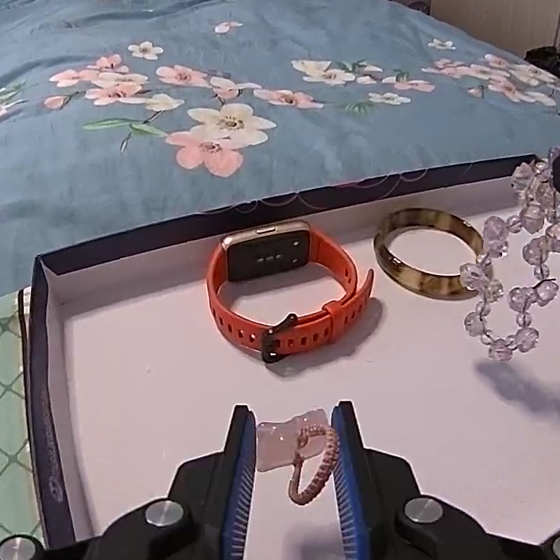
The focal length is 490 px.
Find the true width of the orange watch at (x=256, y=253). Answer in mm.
about 67mm
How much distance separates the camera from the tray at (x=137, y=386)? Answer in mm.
about 189mm
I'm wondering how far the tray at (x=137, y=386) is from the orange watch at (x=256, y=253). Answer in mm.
about 80mm
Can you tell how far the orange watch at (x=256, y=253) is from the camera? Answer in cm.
about 22.4cm
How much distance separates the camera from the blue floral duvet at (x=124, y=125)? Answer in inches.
about 18.2in
